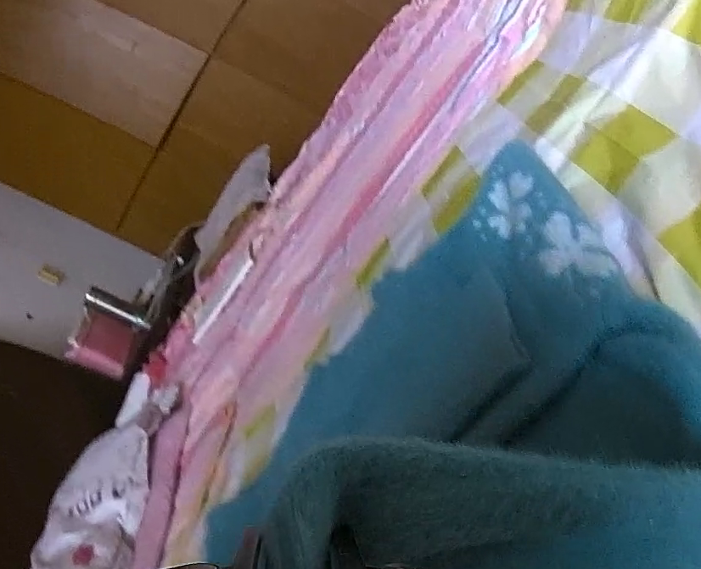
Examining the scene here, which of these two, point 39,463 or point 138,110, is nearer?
point 39,463

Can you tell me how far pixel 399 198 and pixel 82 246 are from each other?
6.512ft

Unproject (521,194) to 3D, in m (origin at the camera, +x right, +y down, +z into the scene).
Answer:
(0.098, -0.053, 0.353)

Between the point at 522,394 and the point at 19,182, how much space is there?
251.7 cm

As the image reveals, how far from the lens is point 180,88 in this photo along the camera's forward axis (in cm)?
220.4

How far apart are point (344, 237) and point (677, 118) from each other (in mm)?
488

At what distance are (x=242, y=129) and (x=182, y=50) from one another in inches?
14.88

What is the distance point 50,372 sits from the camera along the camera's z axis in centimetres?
154.0

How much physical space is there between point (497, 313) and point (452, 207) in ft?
0.604

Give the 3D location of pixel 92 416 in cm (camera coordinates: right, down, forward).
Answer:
(-66.0, 32.7, 150.4)

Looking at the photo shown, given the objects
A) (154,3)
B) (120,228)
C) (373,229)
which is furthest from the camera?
(120,228)

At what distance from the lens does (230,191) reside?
173.1cm

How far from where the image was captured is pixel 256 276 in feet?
3.522

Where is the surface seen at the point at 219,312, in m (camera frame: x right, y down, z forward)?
(-0.260, 0.053, 1.244)

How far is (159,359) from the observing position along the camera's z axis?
4.770 feet

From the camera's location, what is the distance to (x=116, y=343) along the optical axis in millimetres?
1709

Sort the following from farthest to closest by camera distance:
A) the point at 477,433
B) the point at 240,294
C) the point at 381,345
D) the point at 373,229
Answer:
1. the point at 240,294
2. the point at 373,229
3. the point at 381,345
4. the point at 477,433

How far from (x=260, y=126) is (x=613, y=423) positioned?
2205 millimetres

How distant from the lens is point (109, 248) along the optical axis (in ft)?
7.915

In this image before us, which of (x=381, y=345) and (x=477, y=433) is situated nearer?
(x=477, y=433)

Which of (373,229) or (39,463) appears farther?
(39,463)

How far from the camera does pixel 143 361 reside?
1613 millimetres

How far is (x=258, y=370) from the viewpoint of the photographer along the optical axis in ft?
2.731
